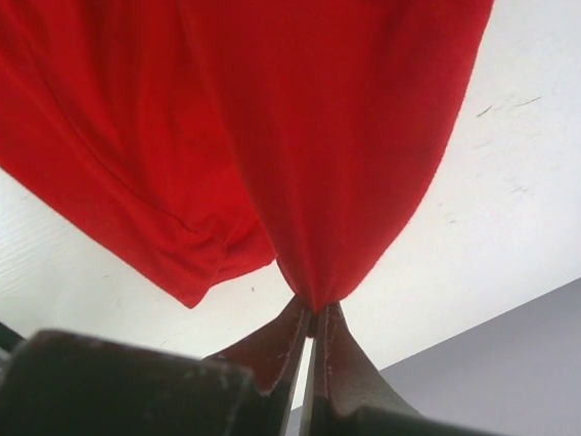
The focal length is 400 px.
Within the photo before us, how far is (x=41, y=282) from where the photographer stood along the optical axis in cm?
28.1

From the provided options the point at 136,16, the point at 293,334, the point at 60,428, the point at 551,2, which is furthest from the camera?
the point at 551,2

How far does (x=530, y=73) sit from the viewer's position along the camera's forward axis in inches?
13.55

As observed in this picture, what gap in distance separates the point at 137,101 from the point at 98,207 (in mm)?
76

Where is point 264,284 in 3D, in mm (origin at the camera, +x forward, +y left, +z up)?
(361, 24, -60)

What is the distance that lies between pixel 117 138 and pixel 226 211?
0.286ft

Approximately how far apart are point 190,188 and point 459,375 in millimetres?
394

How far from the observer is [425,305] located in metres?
0.47

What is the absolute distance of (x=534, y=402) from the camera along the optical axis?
16.43 inches

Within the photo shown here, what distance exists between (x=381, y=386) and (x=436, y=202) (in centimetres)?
33.6

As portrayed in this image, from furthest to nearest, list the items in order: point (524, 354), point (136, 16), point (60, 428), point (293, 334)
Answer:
point (524, 354) > point (136, 16) > point (293, 334) > point (60, 428)

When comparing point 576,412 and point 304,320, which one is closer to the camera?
point 304,320

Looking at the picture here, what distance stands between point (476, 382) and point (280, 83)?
1.355ft

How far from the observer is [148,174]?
26.2 cm

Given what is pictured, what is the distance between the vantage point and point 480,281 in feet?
1.58

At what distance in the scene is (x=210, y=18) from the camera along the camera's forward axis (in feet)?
0.78

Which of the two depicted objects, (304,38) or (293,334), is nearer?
(293,334)

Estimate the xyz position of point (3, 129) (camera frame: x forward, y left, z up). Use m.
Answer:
(0.224, 0.159, 0.049)

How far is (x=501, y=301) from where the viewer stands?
0.51 meters

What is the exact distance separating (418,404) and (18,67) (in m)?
0.50

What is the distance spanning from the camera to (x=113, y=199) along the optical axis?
263 mm

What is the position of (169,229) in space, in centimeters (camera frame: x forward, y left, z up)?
(28.7, 8.6, -0.9)

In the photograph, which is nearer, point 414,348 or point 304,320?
point 304,320
